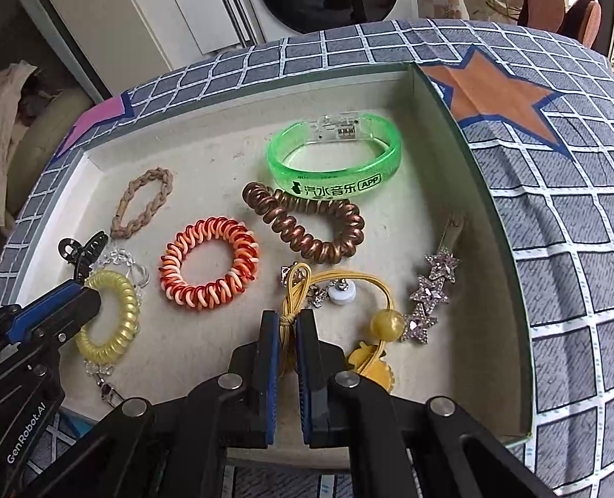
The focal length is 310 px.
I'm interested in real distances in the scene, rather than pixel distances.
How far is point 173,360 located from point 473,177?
0.16 metres

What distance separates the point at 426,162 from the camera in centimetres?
16.4

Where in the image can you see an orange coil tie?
[209, 264]

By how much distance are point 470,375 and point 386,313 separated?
46 millimetres

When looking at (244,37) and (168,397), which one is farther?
(244,37)

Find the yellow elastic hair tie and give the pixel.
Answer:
[388,325]

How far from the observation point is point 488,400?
0.312 feet

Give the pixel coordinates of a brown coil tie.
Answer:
[308,224]

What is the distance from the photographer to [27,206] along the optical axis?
10.88 inches

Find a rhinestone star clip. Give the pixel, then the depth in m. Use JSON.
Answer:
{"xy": [431, 297], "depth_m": 0.122}

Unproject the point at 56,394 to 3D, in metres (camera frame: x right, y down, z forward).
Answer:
(-0.104, 0.064, 0.088)

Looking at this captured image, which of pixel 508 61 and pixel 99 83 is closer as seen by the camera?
pixel 508 61

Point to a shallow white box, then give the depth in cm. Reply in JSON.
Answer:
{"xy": [454, 140], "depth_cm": 13.3}

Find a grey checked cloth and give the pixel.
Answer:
(596, 251)

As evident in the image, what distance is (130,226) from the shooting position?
0.18 metres

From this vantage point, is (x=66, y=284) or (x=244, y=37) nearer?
(x=66, y=284)

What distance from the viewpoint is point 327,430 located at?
6.5cm

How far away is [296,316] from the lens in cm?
12.6

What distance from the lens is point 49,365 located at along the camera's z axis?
9.6 centimetres

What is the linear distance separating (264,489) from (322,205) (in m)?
0.14

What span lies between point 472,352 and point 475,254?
0.136 ft

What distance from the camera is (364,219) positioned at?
0.513ft

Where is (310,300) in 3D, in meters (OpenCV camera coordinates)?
(0.002, 0.023, 0.137)
